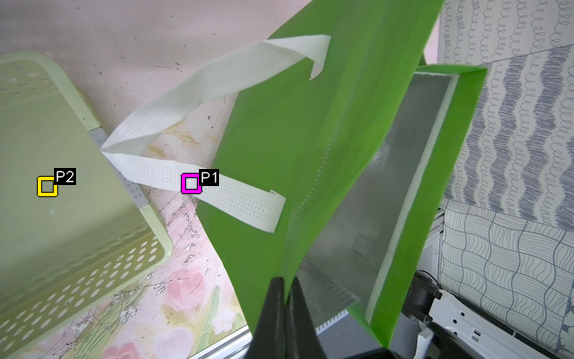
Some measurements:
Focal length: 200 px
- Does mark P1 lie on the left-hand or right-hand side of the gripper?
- left
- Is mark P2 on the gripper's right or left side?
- left
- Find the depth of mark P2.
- 23.4 cm
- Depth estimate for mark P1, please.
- 14.1 cm
